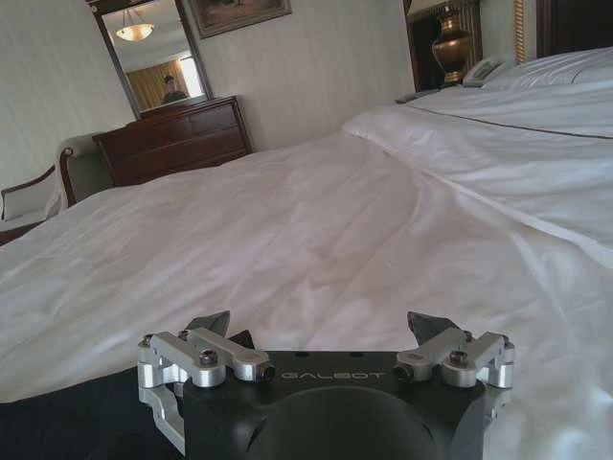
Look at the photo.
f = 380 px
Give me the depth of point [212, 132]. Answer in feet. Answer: 9.7 ft
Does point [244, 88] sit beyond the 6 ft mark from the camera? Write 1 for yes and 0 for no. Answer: 1
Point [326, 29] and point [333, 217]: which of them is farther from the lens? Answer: Point [326, 29]
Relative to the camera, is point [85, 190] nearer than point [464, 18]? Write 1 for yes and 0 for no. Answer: 0
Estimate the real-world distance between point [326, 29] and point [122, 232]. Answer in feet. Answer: 9.7 ft
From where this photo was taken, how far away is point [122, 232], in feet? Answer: 2.9 ft
